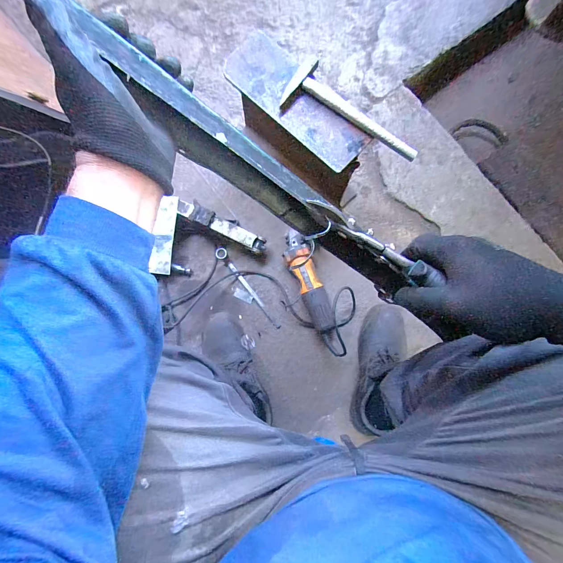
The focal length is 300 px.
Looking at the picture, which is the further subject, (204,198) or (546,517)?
(204,198)

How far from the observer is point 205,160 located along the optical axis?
34.1 cm

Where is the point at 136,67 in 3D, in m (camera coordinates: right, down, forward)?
(-0.120, -0.176, 0.247)

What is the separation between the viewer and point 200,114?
271 mm

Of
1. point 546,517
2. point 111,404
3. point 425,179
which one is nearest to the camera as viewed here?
point 111,404

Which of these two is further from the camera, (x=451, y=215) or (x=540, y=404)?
(x=451, y=215)

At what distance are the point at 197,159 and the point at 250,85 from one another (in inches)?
13.78

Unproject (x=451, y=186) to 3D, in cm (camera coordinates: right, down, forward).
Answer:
(46.2, -25.8, 81.6)

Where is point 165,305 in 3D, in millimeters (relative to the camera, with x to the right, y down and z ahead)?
(-290, 60, 750)

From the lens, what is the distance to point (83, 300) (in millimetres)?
209

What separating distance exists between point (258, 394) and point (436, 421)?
33.7cm

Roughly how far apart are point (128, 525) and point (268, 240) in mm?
626

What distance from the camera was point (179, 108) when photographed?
10.38 inches

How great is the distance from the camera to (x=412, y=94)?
0.852 metres

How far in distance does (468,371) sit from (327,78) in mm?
850

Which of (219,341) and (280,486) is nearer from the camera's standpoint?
(280,486)

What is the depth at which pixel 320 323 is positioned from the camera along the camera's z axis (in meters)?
0.706

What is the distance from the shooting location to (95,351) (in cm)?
21.0

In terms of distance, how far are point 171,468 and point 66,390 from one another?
13.7 centimetres

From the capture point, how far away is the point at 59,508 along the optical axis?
7.49 inches

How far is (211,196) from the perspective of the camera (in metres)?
0.817

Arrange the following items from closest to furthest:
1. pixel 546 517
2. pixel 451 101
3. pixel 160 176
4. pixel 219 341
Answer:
1. pixel 160 176
2. pixel 546 517
3. pixel 219 341
4. pixel 451 101

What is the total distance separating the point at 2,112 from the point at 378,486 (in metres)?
0.851
